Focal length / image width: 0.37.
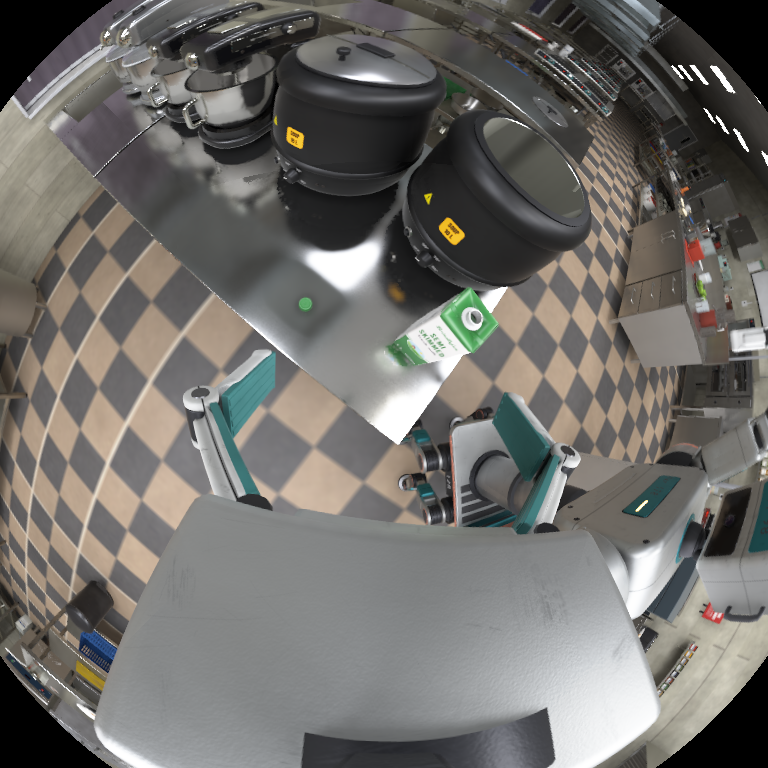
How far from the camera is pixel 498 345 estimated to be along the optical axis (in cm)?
161.8

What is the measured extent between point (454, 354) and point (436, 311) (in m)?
0.07

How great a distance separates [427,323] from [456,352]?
0.06 m

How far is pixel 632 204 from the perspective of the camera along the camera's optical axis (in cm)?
243.7

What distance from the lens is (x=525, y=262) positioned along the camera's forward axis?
0.42 metres

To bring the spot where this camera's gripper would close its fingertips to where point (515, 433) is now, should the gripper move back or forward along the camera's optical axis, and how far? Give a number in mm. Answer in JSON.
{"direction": "back", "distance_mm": 23}

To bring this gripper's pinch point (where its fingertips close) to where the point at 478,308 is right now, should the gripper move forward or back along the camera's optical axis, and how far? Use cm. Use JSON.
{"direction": "forward", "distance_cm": 19.3}

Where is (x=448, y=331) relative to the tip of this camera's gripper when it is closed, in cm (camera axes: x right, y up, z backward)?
(8.2, 7.3, -19.4)

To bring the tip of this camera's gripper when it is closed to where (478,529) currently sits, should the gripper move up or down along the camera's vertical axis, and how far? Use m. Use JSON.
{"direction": "down", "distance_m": 0.032}

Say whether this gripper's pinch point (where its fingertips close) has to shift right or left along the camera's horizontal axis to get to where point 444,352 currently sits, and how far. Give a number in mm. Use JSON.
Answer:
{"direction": "right", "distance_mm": 88}

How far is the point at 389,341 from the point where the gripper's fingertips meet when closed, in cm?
40.1

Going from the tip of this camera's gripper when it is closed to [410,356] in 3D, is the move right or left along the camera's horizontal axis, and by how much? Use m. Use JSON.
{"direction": "right", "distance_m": 0.047}

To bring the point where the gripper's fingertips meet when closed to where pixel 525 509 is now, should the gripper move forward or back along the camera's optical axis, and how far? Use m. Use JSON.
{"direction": "back", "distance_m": 0.081}

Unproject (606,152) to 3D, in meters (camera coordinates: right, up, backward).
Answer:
(3.594, 3.740, -2.432)

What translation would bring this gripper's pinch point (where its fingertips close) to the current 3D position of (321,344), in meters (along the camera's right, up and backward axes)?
(-0.124, 0.078, -0.358)

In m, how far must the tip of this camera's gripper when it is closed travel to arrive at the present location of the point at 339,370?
0.38

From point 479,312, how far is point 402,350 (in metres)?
0.23

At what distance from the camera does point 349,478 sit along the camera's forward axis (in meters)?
1.38

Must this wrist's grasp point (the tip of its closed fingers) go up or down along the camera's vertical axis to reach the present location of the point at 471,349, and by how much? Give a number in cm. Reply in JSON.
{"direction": "up", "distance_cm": 4.8}

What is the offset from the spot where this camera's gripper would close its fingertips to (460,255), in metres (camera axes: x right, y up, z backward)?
(0.131, 0.230, -0.281)
